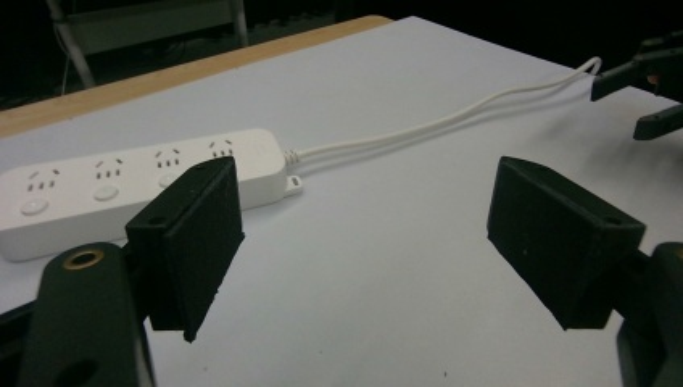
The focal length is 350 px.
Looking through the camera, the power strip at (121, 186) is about 25 cm away.
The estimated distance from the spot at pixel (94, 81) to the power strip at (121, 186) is 195 cm.
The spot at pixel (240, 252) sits 25 cm from the camera.
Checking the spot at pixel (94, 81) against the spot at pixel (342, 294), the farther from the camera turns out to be the spot at pixel (94, 81).
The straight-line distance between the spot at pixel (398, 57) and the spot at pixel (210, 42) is 237 cm.
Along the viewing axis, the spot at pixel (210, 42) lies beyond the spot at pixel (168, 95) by 208 cm.
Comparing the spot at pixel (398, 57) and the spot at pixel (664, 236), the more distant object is the spot at pixel (398, 57).
